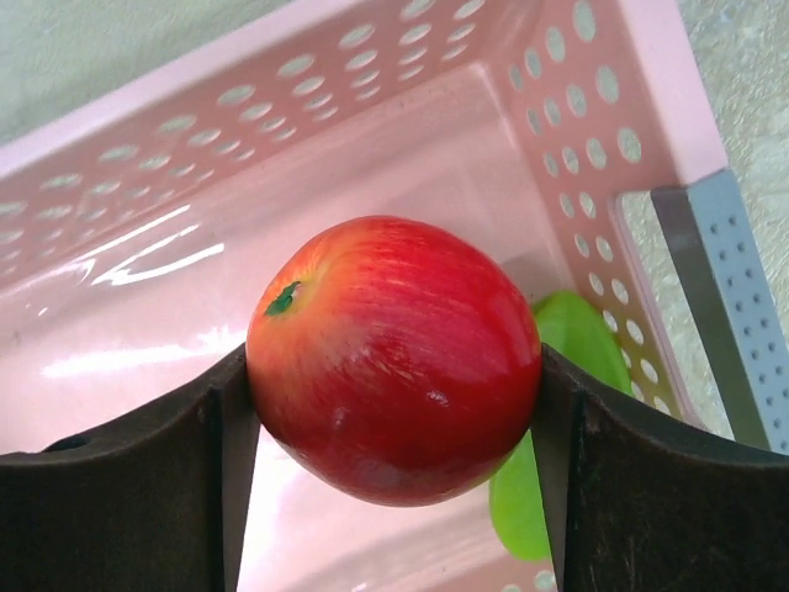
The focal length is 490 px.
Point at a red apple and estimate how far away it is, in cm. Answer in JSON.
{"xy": [392, 342], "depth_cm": 10.2}
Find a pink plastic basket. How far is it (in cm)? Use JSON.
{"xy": [499, 122], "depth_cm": 17.3}
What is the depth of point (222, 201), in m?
0.174
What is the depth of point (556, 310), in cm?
16.7
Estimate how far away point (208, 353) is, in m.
0.186
